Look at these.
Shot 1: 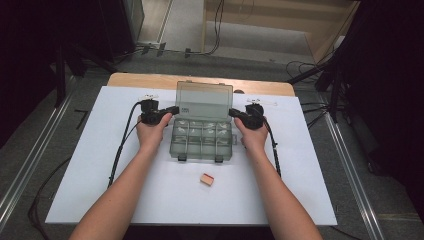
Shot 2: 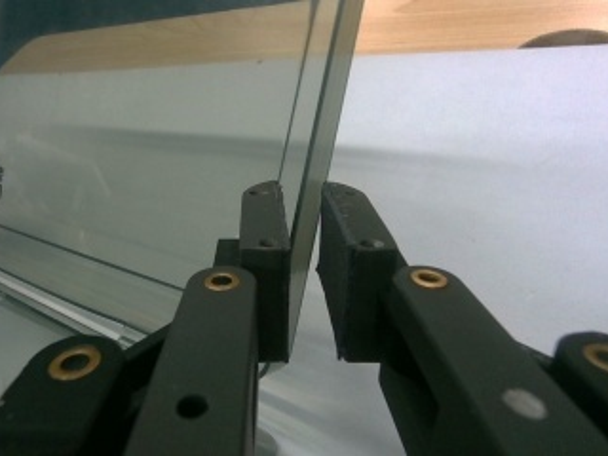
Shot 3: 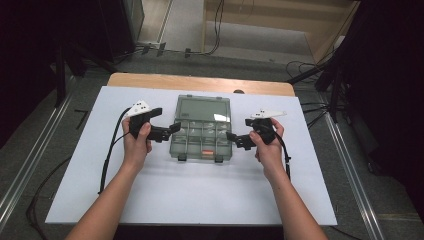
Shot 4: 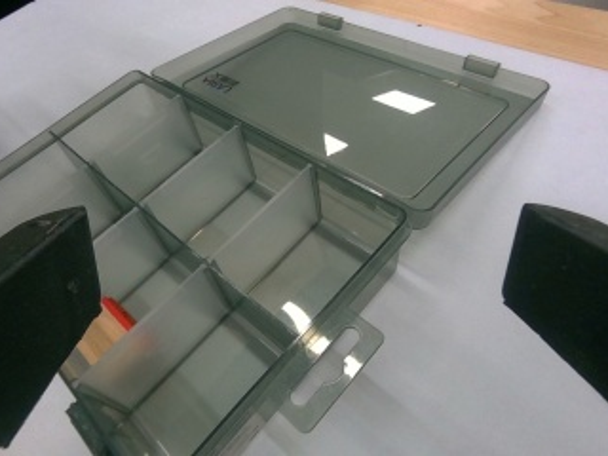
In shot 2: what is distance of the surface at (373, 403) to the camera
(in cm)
12.2 cm
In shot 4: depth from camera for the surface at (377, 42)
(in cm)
30.2 cm
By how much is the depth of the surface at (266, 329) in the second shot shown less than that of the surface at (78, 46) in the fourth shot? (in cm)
28.4 cm
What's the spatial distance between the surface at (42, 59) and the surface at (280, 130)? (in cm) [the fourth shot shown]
25.9 cm
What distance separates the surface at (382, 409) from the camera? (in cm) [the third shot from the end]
12.0 cm
